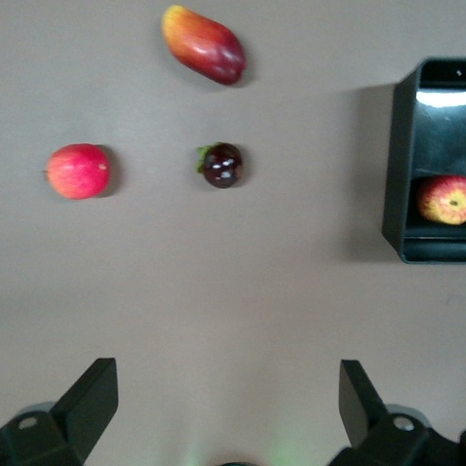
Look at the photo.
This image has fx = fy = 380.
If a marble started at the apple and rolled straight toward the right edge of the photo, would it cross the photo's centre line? no
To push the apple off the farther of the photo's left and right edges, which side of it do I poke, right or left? right
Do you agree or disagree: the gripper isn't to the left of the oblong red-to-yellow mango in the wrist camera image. agree
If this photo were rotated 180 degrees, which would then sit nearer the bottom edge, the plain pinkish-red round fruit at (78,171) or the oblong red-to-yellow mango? the oblong red-to-yellow mango
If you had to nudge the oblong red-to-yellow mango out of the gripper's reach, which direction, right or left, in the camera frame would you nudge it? left
